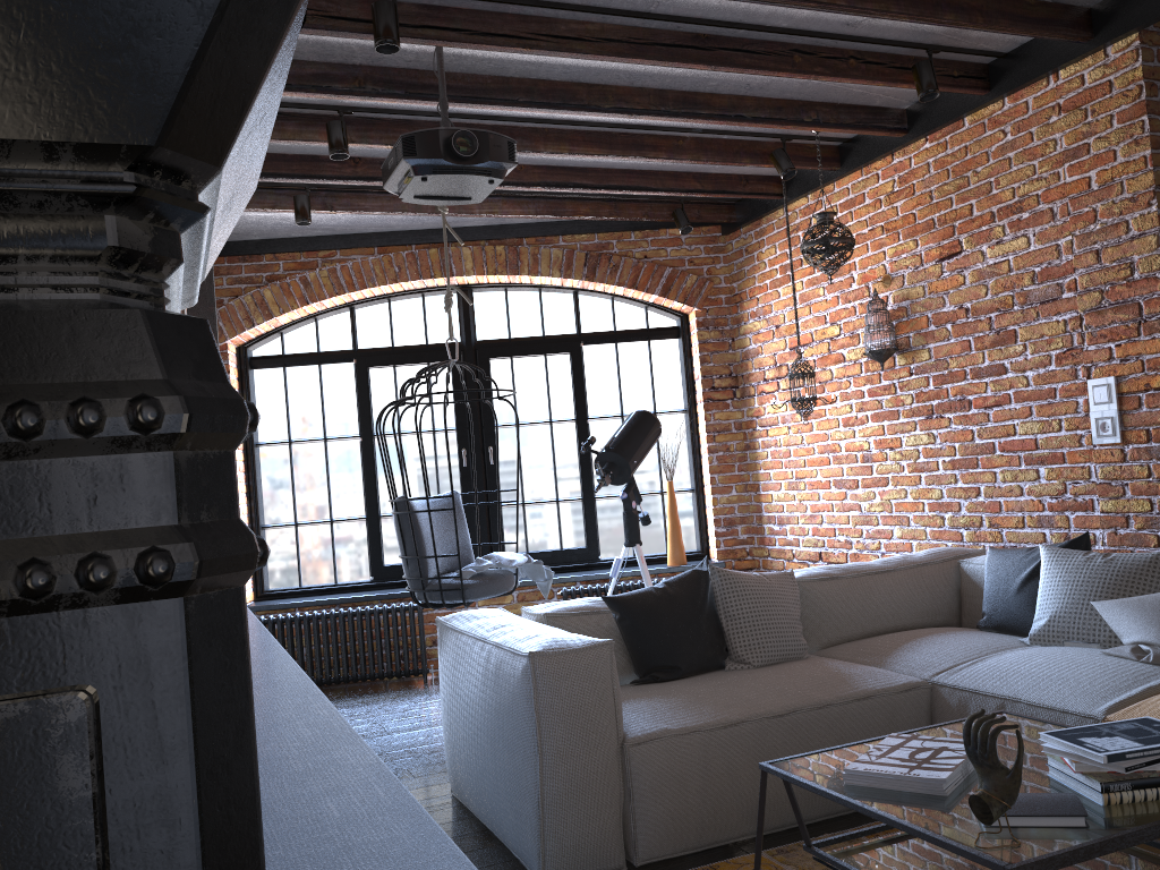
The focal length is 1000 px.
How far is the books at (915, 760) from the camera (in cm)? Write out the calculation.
Edge pixels: (844, 762), (964, 776)
Actual span ≈ 26.8 cm
Span in pixels = √((964 - 844)² + (776 - 762)²) = 121 px
Depth = focal length · actual span / span in pixels = 1000 · 26.8 / 121 = 221.5 cm
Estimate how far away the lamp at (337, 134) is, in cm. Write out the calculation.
Edge pixels: (339, 113), (344, 160)
Actual span ≈ 19.5 cm
Span in pixels = √((344 - 339)² + (160 - 113)²) = 47 px
Depth = focal length · actual span / span in pixels = 1000 · 19.5 / 47 = 414.9 cm
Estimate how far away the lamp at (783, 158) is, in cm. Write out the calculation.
Edge pixels: (781, 140), (783, 181)
Actual span ≈ 20.7 cm
Span in pixels = √((783 - 781)² + (181 - 140)²) = 41 px
Depth = focal length · actual span / span in pixels = 1000 · 20.7 / 41 = 504.9 cm
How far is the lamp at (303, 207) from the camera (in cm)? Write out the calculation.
Edge pixels: (301, 189), (303, 226)
Actual span ≈ 18.7 cm
Span in pixels = √((303 - 301)² + (226 - 189)²) = 37 px
Depth = focal length · actual span / span in pixels = 1000 · 18.7 / 37 = 505.4 cm
